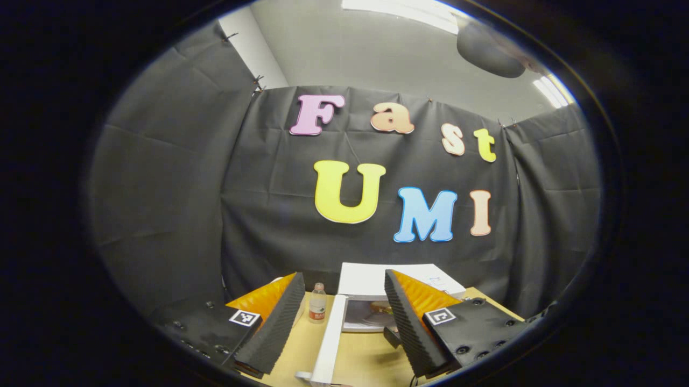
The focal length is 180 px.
If I'm looking through this camera, how far away is the sandwich seen at x=381, y=307?
1: 1193 mm
2: 580 mm
3: 2452 mm
4: 282 mm
2
What depth would a depth sensor at the camera report for the surface at x=359, y=240?
1: 4311 mm
2: 813 mm
3: 2472 mm
4: 1418 mm
2
Distance from camera to the surface at x=338, y=69 minus distance to the surface at x=374, y=155: what is it?
1: 924 mm
2: 1315 mm
1
What's the camera depth reading for the surface at x=452, y=127?
1: 982 mm
2: 1561 mm
1
What is the direct line distance between the surface at x=338, y=69 and the sandwich seen at x=381, y=307?
1: 2927 mm
2: 1611 mm
3: 887 mm
4: 488 mm
1
What's the straight distance from the surface at x=452, y=127 over to the surface at x=229, y=140?
1: 1468 mm
2: 2556 mm
1
